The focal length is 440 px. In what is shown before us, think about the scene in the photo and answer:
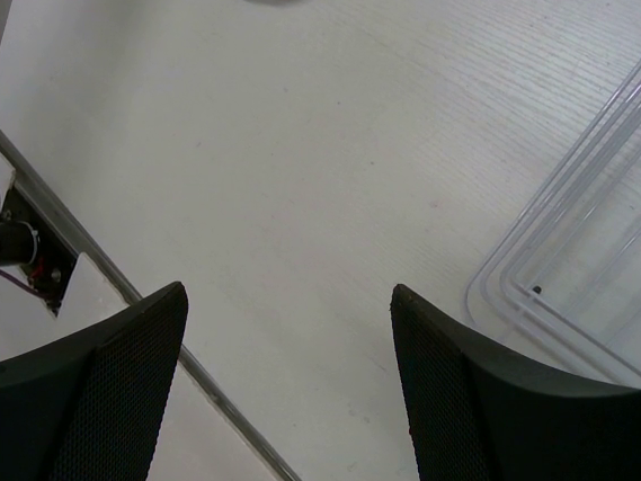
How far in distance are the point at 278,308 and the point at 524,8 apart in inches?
12.84

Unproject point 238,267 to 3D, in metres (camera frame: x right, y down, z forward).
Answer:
(-0.087, 0.029, 0.465)

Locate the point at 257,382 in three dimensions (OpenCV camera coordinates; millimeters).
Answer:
(-67, 149, 461)

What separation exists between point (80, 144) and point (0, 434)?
619 millimetres

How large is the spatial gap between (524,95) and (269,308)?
11.54 inches

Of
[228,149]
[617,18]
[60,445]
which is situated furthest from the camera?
[228,149]

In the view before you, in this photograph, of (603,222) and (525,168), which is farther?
(525,168)

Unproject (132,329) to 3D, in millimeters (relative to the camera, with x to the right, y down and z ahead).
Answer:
(-44, 21, 100)

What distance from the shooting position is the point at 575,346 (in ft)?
1.047

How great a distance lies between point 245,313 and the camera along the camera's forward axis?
1.522 ft

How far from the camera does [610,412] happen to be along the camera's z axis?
0.145 feet

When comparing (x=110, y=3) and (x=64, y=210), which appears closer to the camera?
(x=110, y=3)

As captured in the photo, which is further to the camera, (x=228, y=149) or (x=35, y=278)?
(x=35, y=278)

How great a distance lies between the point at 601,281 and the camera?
1.017ft

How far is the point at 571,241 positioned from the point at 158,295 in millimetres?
296

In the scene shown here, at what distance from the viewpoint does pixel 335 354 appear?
0.414 meters

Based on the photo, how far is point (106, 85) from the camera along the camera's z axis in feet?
1.813

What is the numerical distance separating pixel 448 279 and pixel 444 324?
0.265m

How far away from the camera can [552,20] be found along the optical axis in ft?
1.037

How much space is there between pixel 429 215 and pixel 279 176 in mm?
152

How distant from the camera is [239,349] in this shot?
470mm

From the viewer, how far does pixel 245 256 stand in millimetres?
460

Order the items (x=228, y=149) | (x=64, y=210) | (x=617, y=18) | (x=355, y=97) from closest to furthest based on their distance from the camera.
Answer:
(x=617, y=18) < (x=355, y=97) < (x=228, y=149) < (x=64, y=210)
